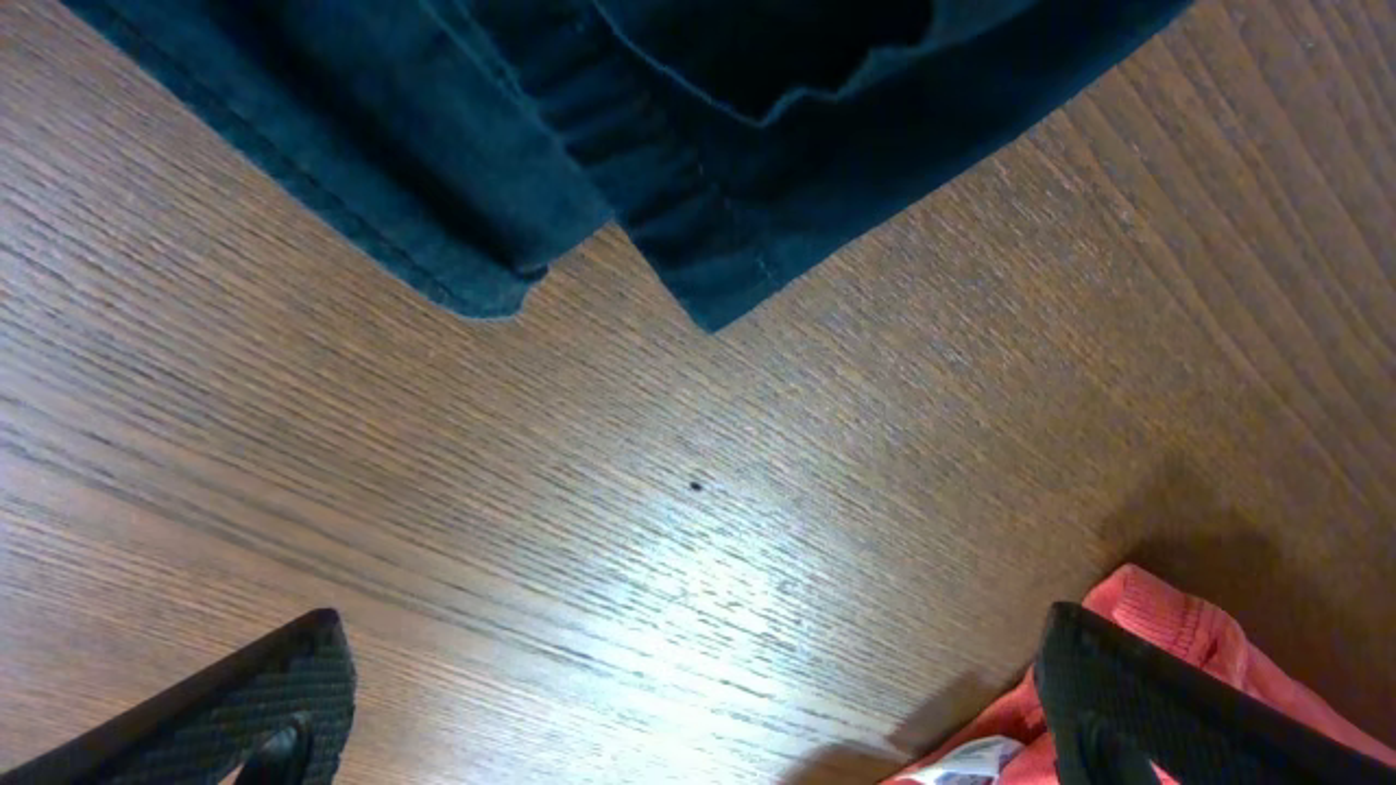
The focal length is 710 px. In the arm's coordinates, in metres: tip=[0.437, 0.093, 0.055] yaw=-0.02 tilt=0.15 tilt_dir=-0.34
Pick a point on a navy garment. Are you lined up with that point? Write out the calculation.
Navy garment: at (476, 127)
Going straight down, the gripper lands at: (652, 408)
Error right in the image ≈ -0.024 m
Error up in the image ≈ 0.062 m
Image right, in the arm's axes = (cos(yaw), sin(yaw)) = (cos(-0.02), sin(-0.02)) = (1.000, -0.020)
Image up, in the arm's axes = (-sin(yaw), cos(yaw)) = (0.020, 1.000)
Move = error right · image right + error up · image up = -0.024 · (1.000, -0.020) + 0.062 · (0.020, 1.000) = (-0.023, 0.062) m
Target = tip + move = (0.437, 0.093) + (-0.023, 0.062) = (0.414, 0.155) m
Length of the move = √((-0.023)² + 0.062²) = 0.066 m
Lined up (within 0.02 m)? 0.066 ≥ 0.02, so no
